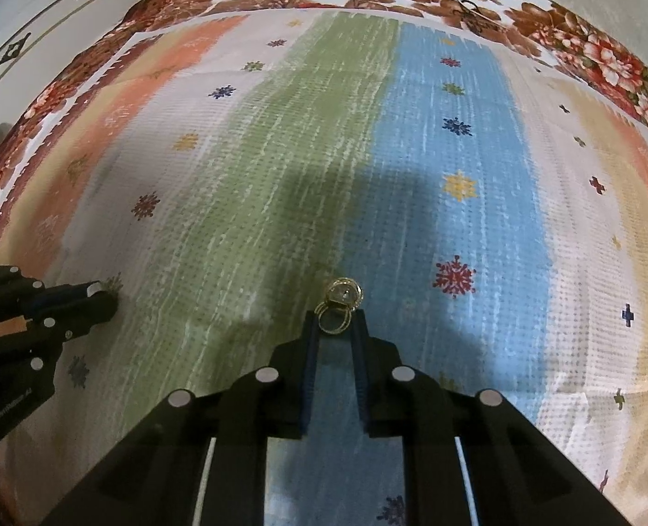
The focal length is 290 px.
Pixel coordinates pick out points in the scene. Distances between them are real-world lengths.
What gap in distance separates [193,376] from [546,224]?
21.8cm

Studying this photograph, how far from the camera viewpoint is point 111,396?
11.2cm

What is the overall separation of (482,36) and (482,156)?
30.1cm

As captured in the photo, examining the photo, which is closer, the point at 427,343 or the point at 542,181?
the point at 427,343

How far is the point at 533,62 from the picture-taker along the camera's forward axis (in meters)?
0.246

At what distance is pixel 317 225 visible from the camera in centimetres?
14.9

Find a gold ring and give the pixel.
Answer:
[341, 302]

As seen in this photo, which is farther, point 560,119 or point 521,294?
point 560,119

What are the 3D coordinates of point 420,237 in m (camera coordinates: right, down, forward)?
(0.050, -0.013, 0.142)

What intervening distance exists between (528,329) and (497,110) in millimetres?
184

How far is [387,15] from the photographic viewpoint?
27.8 centimetres

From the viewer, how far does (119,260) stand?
0.482 feet

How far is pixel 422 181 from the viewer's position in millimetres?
156

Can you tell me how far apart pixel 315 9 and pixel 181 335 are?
446 millimetres

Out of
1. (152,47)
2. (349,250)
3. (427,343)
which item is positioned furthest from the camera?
(152,47)

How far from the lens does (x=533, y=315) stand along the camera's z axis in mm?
118

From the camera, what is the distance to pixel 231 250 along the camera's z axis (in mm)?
145

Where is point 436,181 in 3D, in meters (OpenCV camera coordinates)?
(0.067, -0.048, 0.156)
